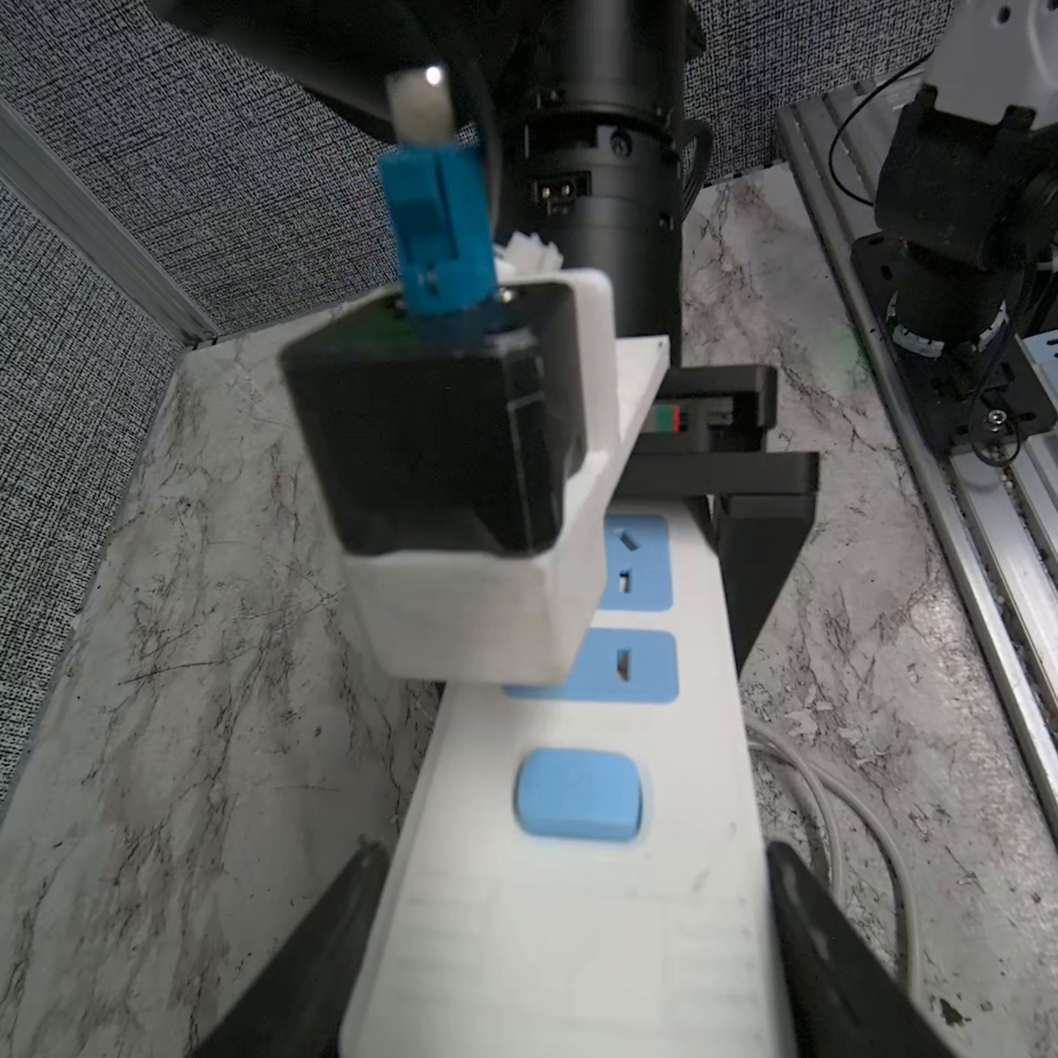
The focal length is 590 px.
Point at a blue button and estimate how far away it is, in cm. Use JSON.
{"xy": [577, 787], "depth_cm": 9.4}
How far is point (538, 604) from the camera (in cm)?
7.3
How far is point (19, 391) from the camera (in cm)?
55.1
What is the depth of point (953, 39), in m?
0.284
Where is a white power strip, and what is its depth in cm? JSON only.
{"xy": [541, 945], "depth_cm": 8.1}
